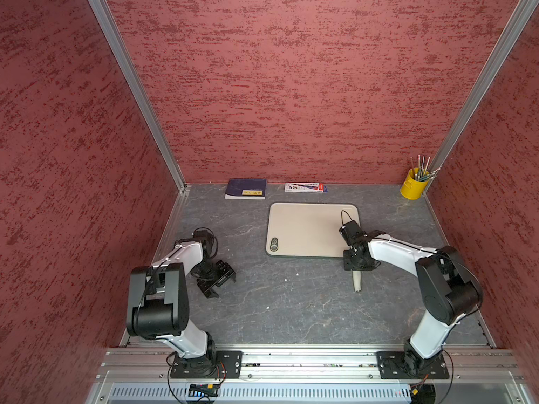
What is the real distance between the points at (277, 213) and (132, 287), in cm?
71.5
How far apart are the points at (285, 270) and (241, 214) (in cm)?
33.4
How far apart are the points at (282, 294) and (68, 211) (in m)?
0.657
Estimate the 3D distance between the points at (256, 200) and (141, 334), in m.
0.772
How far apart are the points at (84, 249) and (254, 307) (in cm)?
52.0
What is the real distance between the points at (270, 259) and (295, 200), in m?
0.321
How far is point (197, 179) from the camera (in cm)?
125.9
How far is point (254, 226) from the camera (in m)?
1.080
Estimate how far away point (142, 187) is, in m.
0.948
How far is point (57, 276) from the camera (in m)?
0.606
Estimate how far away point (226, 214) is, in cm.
112.3
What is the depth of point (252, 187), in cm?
121.2
